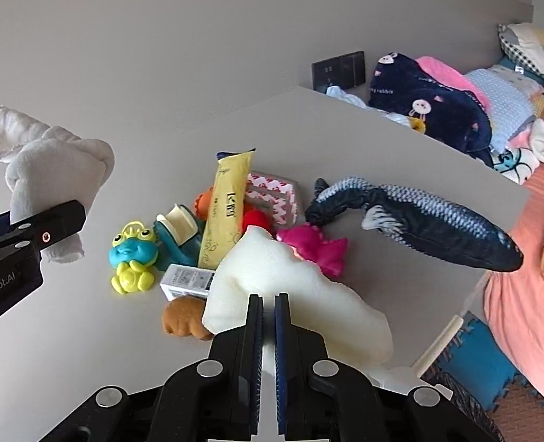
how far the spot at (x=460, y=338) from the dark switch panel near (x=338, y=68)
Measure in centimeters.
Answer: approx. 92.7 cm
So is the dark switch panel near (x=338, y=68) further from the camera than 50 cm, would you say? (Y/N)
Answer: Y
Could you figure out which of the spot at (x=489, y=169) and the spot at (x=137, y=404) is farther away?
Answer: the spot at (x=489, y=169)
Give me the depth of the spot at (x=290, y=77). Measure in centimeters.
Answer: approx. 62.5 cm
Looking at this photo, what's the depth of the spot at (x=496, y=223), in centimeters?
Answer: approx. 31.4 cm
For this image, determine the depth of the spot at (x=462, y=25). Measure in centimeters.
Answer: approx. 93.9 cm
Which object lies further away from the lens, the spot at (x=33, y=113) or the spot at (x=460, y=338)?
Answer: the spot at (x=460, y=338)
